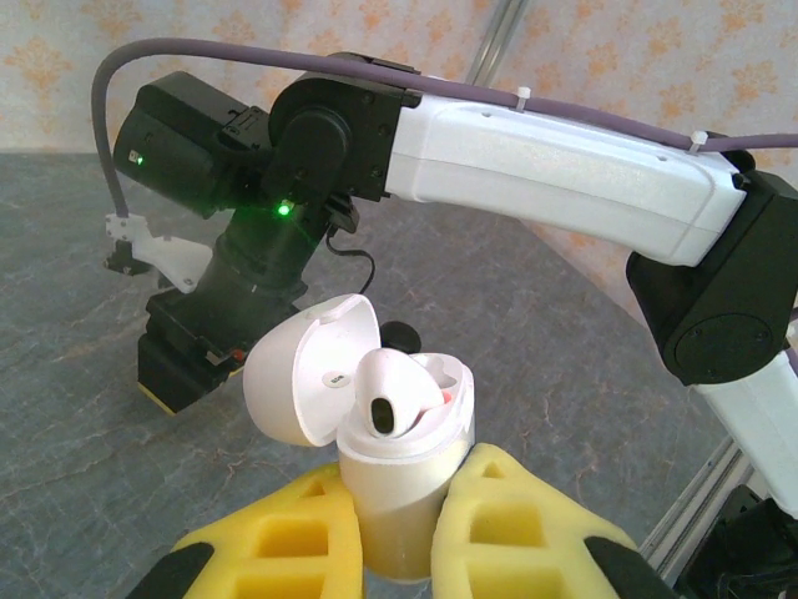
**Question:** In the real world, how wide is the white earbud at <394, 387>?
**Answer:** 0.5 in

